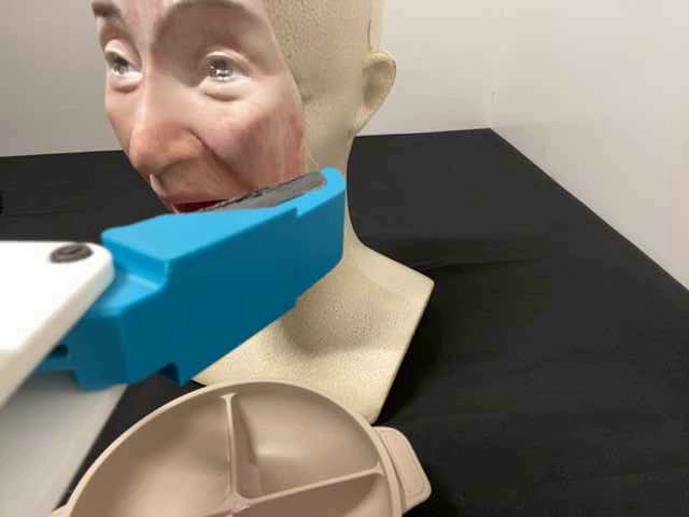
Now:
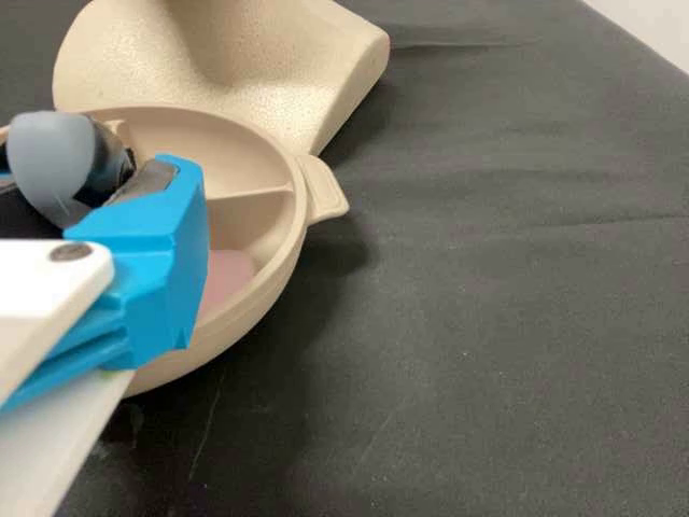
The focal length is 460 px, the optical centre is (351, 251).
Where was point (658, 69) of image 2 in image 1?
[664, 283]
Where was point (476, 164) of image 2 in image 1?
[523, 401]
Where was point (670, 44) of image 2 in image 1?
[671, 260]
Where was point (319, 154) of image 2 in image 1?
[386, 397]
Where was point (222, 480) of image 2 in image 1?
out of view
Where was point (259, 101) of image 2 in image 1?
[339, 363]
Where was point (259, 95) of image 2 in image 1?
[339, 358]
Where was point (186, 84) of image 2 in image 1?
[279, 350]
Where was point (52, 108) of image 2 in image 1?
hidden
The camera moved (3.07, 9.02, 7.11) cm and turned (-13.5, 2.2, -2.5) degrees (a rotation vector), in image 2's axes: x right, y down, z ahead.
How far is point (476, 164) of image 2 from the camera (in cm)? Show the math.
Same point in image 1: (523, 401)
Lens distortion: small
Corrected for the turn = (523, 401) rotated by (13.5, -2.2, 2.5) degrees = (491, 293)
Parallax in y = 293 - 164 = 129 px
Pixels from centre = 293 - 251 = 42 px
Depth = (focal length * move down - pixels from centre * move ahead) / parallax = (460 * 9.02 - 42 * 7.11) / 129 = (4149.2 - 298.62) / 129 = 3850.58 / 129 = 29.8 cm
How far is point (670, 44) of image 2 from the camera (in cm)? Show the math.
Same point in image 1: (671, 260)
Lens distortion: too large to triangulate
Depth: about 40.7 cm
